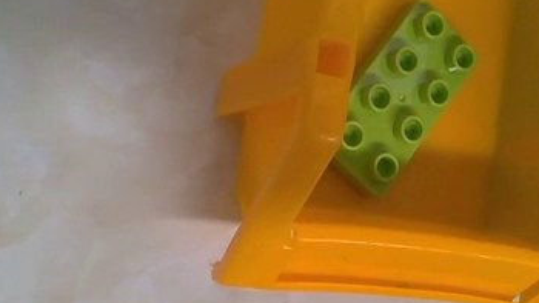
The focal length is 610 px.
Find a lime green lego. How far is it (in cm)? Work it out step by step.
Pixel: (401, 94)
Edges: (345, 173), (448, 24)
Size in the image = sqrt((448 - 345)^2 + (173 - 24)^2) = 181 px
Actual size: about 6.2 cm
Depth = focal length * actual size / size in the image = 610 * 6.2 / 181 = 20.9 cm
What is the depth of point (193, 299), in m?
0.197
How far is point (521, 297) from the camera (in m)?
0.199
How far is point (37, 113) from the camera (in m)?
0.178
